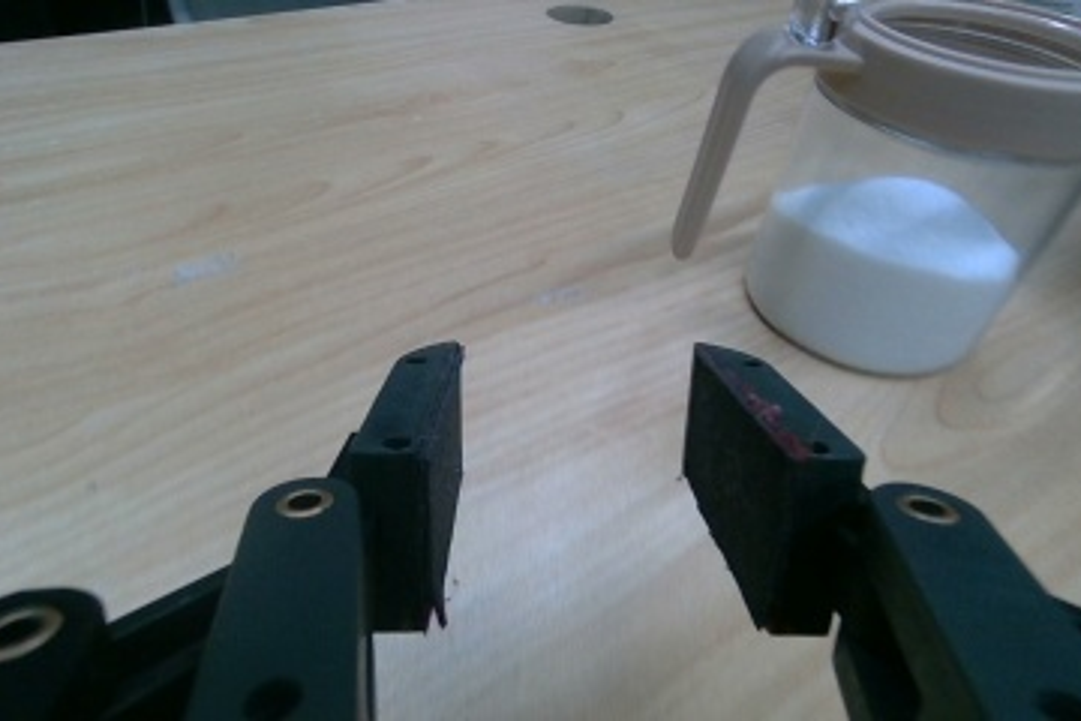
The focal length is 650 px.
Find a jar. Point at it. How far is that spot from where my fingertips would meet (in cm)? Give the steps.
Where the fingertips would meet: pixel (569, 404), depth ≈ 11.4 cm
Jar: pixel (929, 226), depth ≈ 17.7 cm
Ahead = object depth - fingertip depth = 17.7 - 11.4 = 6.3 cm
Right of the fingertips ≈ 10.4 cm
Down from the fingertips ≈ -4.4 cm
Distance = √(ahead² + right² + down²) = √(6.3² + 10.4² + (-4.4)²) = 12.9 cm
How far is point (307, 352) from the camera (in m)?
0.202
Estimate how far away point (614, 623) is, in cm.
14.5
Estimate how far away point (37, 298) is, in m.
0.213
